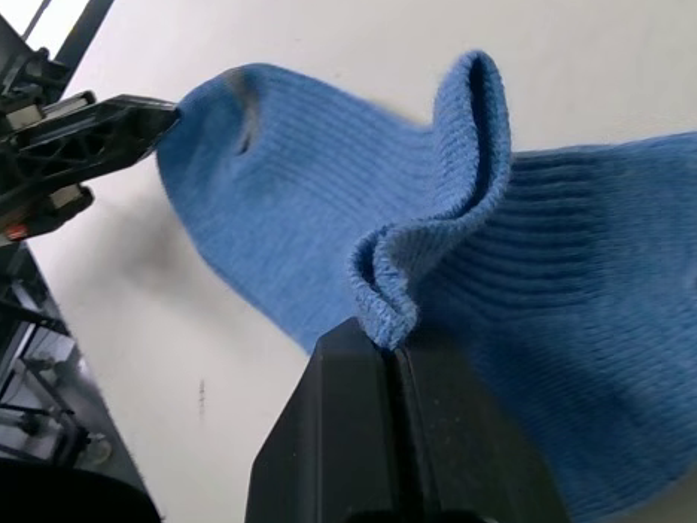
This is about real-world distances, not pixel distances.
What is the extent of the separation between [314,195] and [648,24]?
0.11 meters

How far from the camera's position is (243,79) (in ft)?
0.76

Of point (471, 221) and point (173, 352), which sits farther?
point (173, 352)

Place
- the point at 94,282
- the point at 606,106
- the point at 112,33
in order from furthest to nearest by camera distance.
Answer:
the point at 112,33 > the point at 94,282 > the point at 606,106

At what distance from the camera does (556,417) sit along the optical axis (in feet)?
0.38

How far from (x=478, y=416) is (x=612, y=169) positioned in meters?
0.08

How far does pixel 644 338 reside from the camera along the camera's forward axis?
0.373ft

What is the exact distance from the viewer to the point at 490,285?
0.12 meters

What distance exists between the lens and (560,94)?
161mm

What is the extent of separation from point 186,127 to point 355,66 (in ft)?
0.24

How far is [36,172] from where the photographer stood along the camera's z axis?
0.816 feet

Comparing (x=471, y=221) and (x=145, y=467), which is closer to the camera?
(x=471, y=221)

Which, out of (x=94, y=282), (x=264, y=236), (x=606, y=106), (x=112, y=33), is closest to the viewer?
(x=606, y=106)

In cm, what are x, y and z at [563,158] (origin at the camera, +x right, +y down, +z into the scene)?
(4.7, -2.2, 12.8)

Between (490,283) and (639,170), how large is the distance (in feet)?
0.13

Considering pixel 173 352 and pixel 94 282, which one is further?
pixel 94 282

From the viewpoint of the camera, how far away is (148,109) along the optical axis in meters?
0.23

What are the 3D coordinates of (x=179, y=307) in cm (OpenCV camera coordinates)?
(-7.8, 2.2, 26.3)

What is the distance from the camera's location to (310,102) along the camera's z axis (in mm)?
217

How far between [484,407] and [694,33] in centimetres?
12.3

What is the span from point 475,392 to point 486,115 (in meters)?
0.05

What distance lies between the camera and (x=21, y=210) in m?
0.25

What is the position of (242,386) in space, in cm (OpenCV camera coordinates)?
(-3.9, 4.6, 20.9)
